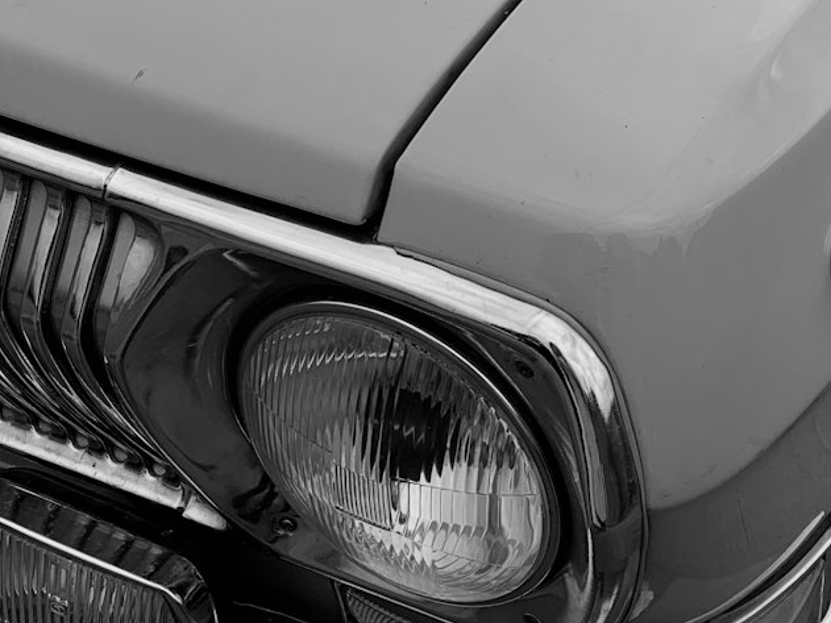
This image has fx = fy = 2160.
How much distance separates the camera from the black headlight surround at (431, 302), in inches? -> Somewhere near 37.1 inches.
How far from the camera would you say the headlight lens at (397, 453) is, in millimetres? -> It's roughly 1000 millimetres from the lens.
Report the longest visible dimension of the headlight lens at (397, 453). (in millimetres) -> It's 171 millimetres long.
